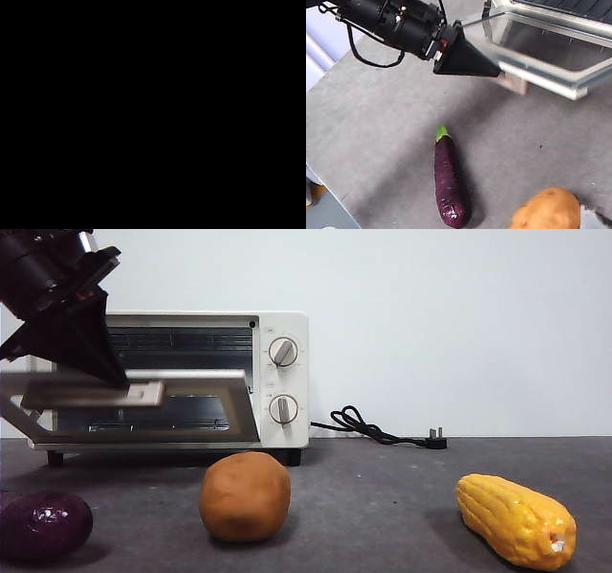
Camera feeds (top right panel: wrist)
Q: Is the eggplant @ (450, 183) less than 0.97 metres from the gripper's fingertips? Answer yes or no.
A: Yes.
